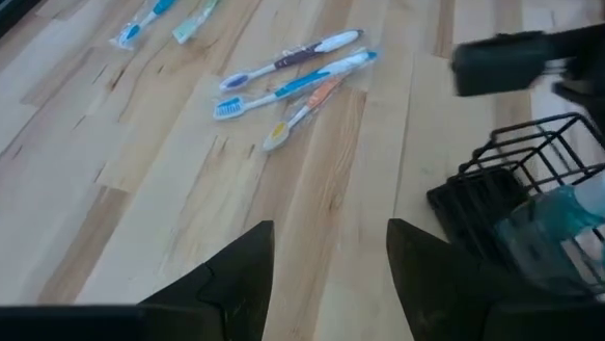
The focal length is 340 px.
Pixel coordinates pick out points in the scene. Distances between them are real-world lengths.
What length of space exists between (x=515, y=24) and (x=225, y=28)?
36.9 cm

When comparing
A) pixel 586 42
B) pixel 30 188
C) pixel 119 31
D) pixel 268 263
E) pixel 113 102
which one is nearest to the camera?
pixel 268 263

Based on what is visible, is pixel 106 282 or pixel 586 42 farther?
pixel 106 282

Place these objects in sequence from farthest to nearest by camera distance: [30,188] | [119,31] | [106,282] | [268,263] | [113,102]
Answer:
[119,31] > [113,102] > [30,188] > [106,282] > [268,263]

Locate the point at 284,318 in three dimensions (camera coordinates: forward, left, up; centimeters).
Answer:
(24.8, 1.3, -10.9)

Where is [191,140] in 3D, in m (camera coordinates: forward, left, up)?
(0.316, 0.104, 0.028)

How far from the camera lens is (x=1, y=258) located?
0.26m

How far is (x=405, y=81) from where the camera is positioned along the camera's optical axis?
0.37 meters

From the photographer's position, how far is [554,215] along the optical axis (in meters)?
0.22

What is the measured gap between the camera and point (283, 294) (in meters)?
0.26

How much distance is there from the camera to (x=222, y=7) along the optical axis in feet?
1.35

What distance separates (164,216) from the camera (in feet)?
0.92

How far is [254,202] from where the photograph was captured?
0.952 ft

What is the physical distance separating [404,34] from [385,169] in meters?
0.20

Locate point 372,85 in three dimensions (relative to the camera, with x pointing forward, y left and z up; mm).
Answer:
(362, -75, 92)

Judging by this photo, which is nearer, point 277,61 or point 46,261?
point 46,261

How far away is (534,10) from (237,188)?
464 millimetres

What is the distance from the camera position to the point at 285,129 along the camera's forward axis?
12.35 inches

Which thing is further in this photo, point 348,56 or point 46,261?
point 348,56

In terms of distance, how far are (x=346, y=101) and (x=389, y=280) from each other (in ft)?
0.59

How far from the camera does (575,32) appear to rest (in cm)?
13.5

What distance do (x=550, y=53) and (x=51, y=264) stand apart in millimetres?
336

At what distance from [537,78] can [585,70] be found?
2.0 centimetres
